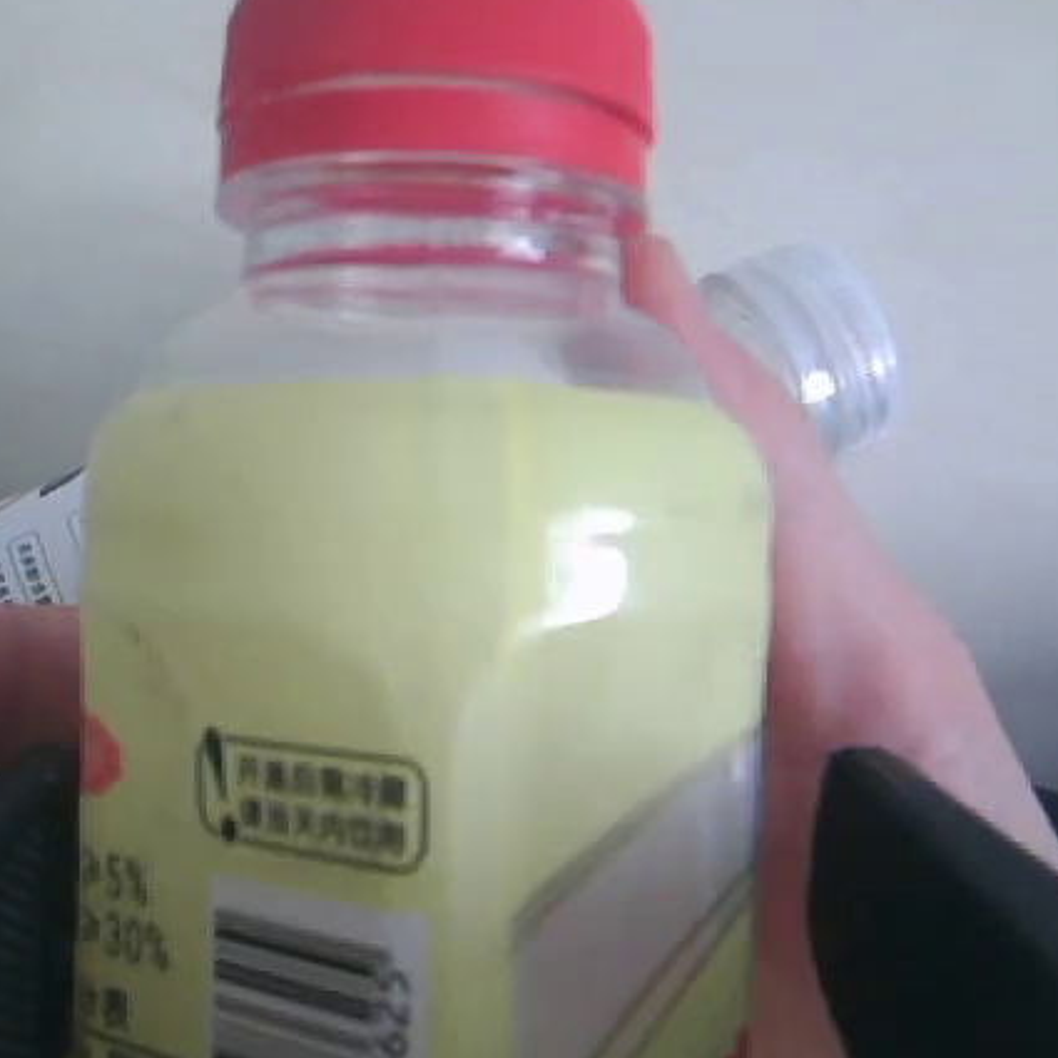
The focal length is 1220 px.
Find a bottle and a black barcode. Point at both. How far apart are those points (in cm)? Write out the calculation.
Bottle: pixel (426, 598), depth ≈ 7.9 cm
Black barcode: pixel (317, 1009), depth ≈ 8.1 cm
Gap across the image ≈ 2.8 cm
Depth gap = 8.1 - 7.9 = 0.2 cm
Straight-line distance = √(gap across the image² + depth gap²) = √(2.8² + 0.2²) = 2.8 cm
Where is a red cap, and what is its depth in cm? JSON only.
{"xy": [484, 51], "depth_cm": 8.9}
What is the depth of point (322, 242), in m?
0.09
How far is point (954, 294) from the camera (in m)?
0.27
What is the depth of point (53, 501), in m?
0.19
